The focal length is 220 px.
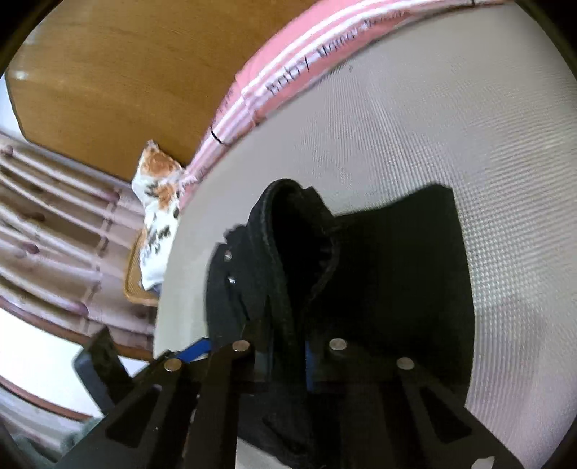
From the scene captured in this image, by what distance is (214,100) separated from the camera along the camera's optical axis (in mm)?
540

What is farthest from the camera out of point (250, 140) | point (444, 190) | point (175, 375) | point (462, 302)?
point (250, 140)

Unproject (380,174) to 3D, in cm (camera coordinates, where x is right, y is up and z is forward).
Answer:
(7.5, 5.4, 16.0)

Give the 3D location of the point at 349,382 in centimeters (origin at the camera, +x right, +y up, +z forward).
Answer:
(2.1, -4.6, 6.1)

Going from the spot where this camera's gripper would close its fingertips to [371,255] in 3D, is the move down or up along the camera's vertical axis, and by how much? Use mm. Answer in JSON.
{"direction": "up", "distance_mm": 28}

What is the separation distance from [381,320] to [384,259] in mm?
38

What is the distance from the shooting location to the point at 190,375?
0.217ft

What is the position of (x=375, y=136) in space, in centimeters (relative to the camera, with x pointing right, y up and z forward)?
(8.1, 9.6, 17.3)

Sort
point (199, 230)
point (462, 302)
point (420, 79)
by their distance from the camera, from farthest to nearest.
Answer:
point (199, 230)
point (420, 79)
point (462, 302)

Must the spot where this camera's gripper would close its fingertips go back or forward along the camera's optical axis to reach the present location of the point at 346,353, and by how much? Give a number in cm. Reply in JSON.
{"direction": "back", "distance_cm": 5.7}

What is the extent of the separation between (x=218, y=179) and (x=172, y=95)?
1.181 feet

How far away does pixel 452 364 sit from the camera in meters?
0.079

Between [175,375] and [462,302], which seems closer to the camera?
[175,375]

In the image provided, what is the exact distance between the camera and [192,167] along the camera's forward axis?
57.8 cm

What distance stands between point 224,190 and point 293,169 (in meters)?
0.219

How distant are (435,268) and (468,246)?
0.082 feet

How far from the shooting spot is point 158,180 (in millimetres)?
797

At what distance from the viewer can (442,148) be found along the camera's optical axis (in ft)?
0.395

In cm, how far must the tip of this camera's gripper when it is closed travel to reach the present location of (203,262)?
30.9

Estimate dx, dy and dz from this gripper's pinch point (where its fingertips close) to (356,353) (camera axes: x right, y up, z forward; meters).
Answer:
(0.025, -0.004, -0.058)

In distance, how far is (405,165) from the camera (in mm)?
144

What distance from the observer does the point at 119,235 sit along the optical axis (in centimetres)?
97.6

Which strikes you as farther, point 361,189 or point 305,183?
point 305,183

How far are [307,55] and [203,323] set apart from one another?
0.448 metres

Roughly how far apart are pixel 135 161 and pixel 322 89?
3.144 ft

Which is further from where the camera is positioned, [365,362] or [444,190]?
[444,190]

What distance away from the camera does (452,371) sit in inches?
3.05
